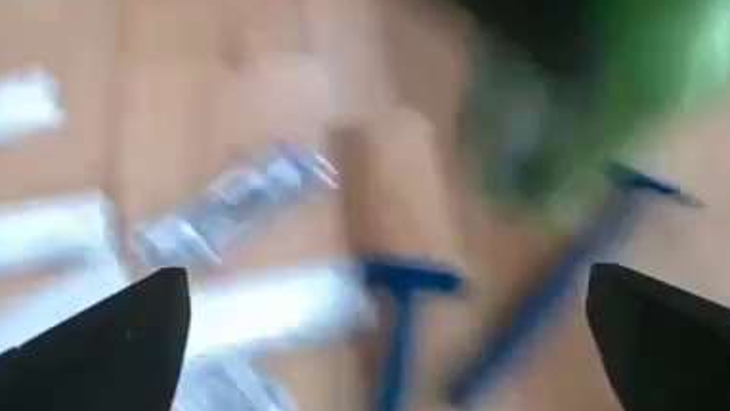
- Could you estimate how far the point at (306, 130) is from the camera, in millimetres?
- 268 mm
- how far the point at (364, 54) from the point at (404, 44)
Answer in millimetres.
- 19 mm
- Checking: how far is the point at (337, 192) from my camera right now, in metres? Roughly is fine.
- 0.25 m
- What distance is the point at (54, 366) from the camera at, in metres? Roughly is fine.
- 0.07 m
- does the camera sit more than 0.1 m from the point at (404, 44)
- yes
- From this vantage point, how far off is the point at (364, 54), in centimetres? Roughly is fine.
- 29 cm
